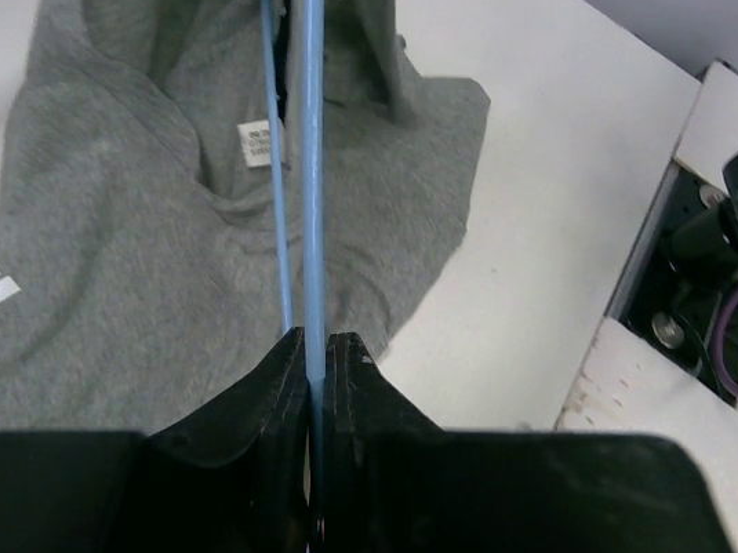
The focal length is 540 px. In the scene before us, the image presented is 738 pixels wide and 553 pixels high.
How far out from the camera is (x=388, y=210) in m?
0.407

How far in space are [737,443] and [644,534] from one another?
0.487 m

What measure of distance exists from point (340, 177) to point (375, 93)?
9.1 cm

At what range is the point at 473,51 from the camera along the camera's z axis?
0.516 meters

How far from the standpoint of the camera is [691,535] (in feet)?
0.101

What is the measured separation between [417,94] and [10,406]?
0.374 metres

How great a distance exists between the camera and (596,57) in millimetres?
569

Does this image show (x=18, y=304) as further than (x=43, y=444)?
Yes

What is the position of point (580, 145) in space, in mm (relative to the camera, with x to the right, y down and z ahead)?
(195, -121, 507)

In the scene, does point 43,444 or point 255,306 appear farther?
point 255,306

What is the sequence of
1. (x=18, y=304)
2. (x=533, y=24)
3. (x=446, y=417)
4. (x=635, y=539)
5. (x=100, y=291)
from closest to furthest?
(x=635, y=539) → (x=18, y=304) → (x=100, y=291) → (x=446, y=417) → (x=533, y=24)

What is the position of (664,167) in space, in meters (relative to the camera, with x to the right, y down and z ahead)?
(0.284, -0.105, 0.531)

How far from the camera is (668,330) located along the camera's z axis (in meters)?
0.441

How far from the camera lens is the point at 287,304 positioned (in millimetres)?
307

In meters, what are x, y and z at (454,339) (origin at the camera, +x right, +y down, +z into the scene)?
(0.060, 0.045, 0.387)

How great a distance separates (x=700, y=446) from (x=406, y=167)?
1.000 feet

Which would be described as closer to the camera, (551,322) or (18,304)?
(18,304)

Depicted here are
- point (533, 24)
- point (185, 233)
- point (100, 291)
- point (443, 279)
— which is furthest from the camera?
point (533, 24)

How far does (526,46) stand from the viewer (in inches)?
21.36

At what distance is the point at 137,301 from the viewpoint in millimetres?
284

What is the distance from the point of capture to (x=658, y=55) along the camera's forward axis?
605 millimetres

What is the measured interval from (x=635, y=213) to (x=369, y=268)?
269mm

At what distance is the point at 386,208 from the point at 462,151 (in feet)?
0.315
